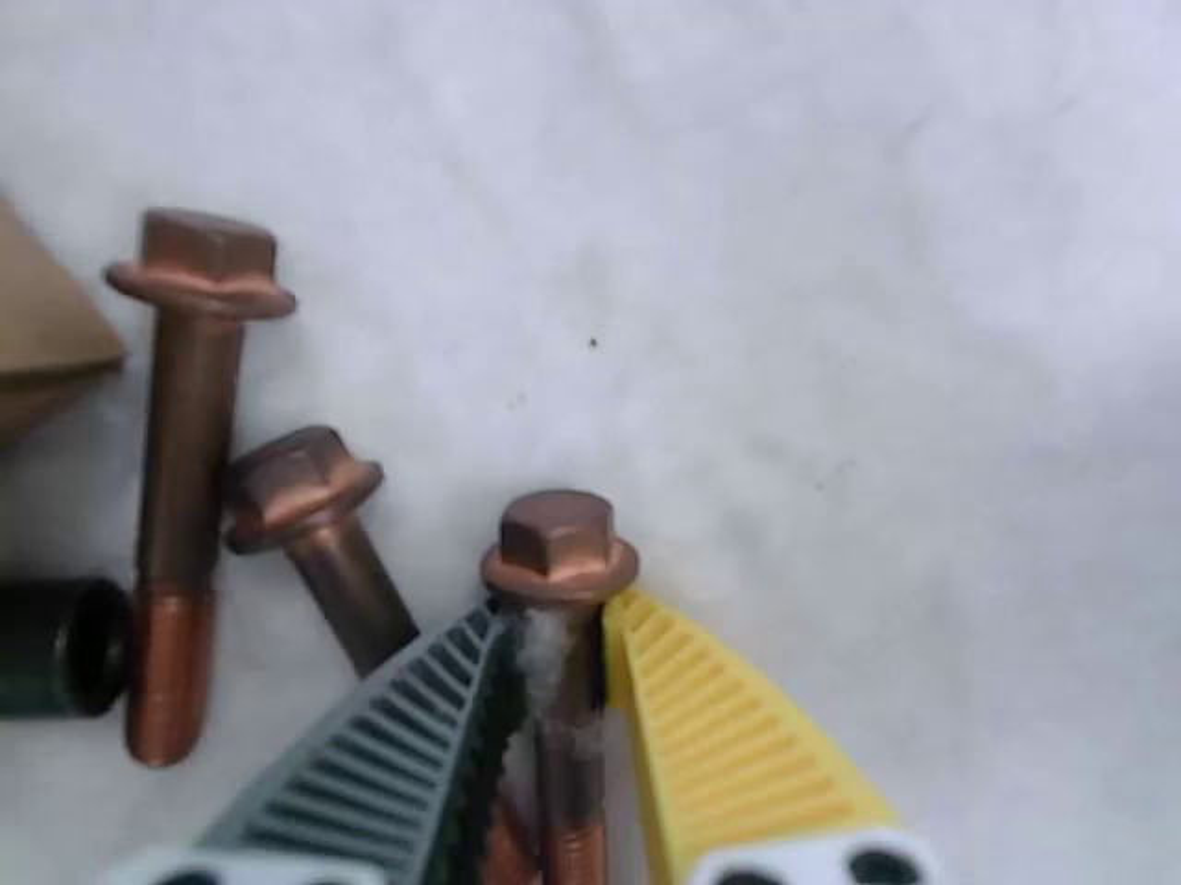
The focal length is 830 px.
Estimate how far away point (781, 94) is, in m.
0.113
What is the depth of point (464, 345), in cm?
11.9
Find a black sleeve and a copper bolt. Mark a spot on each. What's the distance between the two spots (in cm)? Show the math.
Black sleeve: at (54, 646), depth ≈ 10.9 cm
Copper bolt: at (556, 546), depth ≈ 10.6 cm
Gap across the image ≈ 6.7 cm
Depth gap = 10.9 - 10.6 = 0.3 cm
Total distance = √(gap across the image² + depth gap²) = √(6.7² + 0.3²) = 6.7 cm
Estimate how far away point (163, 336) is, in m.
0.107
